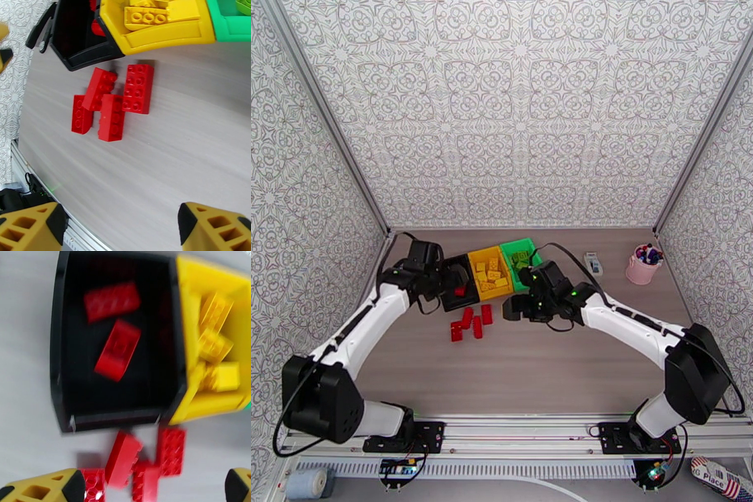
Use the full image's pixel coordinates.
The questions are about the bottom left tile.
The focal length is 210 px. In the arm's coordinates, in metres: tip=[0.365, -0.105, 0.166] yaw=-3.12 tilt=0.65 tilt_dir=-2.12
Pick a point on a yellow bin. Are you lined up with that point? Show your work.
Yellow bin: pixel (206, 405)
Where the gripper would land if it went straight down: (97, 431)
Error right in the image ~ 0.118 m
Error up in the image ~ 0.030 m
Image right, in the arm's axes = (cos(yaw), sin(yaw)) = (cos(-3.12), sin(-3.12)) = (-1.000, -0.022)
Image up, in the arm's axes = (-sin(yaw), cos(yaw)) = (0.022, -1.000)
Move = error right * image right + error up * image up = 0.118 * (-1.000, -0.022) + 0.030 * (0.022, -1.000) = (-0.117, -0.033) m
Goal = tip + move = (0.365, -0.105) + (-0.117, -0.033) = (0.248, -0.138) m
Length of the move = sqrt((-0.117)**2 + (-0.033)**2) = 0.122 m
Lined up (within 0.02 m)? 0.122 >= 0.02, so no
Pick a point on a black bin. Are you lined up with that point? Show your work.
Black bin: pixel (56, 360)
Where the gripper would land if it went straight down: (97, 431)
Error right in the image ~ -0.046 m
Error up in the image ~ 0.069 m
Image right, in the arm's axes = (cos(yaw), sin(yaw)) = (cos(-3.12), sin(-3.12)) = (-1.000, -0.022)
Image up, in the arm's axes = (-sin(yaw), cos(yaw)) = (0.022, -1.000)
Move = error right * image right + error up * image up = -0.046 * (-1.000, -0.022) + 0.069 * (0.022, -1.000) = (0.048, -0.068) m
Goal = tip + move = (0.365, -0.105) + (0.048, -0.068) = (0.413, -0.173) m
Length of the move = sqrt(0.048**2 + (-0.068)**2) = 0.083 m
Lined up (within 0.02 m)? 0.083 >= 0.02, so no
